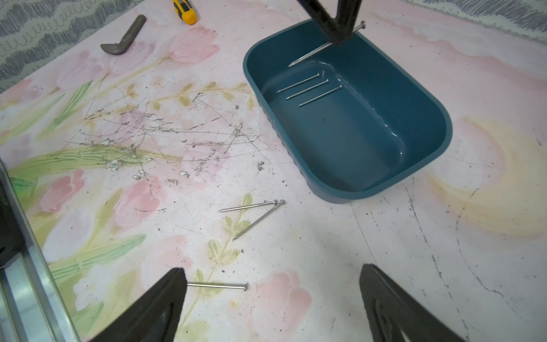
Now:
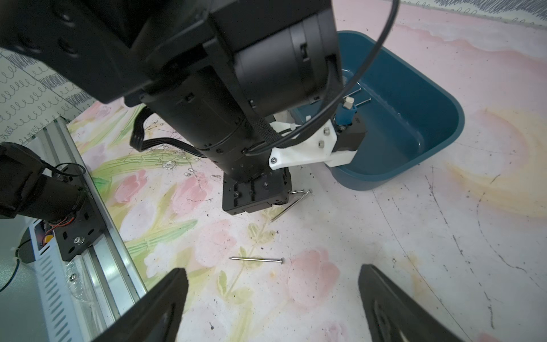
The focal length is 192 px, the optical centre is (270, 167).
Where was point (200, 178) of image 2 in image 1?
[152, 183]
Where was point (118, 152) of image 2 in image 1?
[48, 145]
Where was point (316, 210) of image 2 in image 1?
[288, 225]
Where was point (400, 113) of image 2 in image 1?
[382, 117]
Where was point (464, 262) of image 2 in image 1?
[443, 286]
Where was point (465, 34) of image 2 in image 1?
[448, 36]
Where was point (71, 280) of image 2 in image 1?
out of view
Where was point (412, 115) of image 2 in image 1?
[395, 119]
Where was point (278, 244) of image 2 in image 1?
[242, 265]
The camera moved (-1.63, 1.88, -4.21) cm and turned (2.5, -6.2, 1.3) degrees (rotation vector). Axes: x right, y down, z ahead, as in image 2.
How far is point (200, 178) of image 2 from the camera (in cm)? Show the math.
In image 1: (152, 183)
Lens distortion: small
Without the rotation = (152, 183) rotated by (-2.5, 6.2, -1.3) degrees = (179, 193)
Shift in x = 179 - 200 = -21 px
Pixels from centre = 179 - 270 = -91 px
Depth = (focal length × move right - pixels from centre × move ahead) / shift = (192 × (-1.63) - (-91) × (-4.21)) / (-21) = (-312.96 - 383.11) / (-21) = -696.07 / (-21) = 33.1 cm
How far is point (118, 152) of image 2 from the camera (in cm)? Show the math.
In image 1: (48, 145)
Lens distortion: small
Without the rotation = (48, 145) rotated by (-2.5, 6.2, -1.3) degrees = (92, 160)
Shift in x = 92 - 118 = -26 px
Pixels from centre = 92 - 270 = -178 px
Depth = (focal length × move right - pixels from centre × move ahead) / shift = (192 × (-1.63) - (-178) × (-4.21)) / (-26) = (-312.96 - 749.38) / (-26) = -1062.34 / (-26) = 40.9 cm
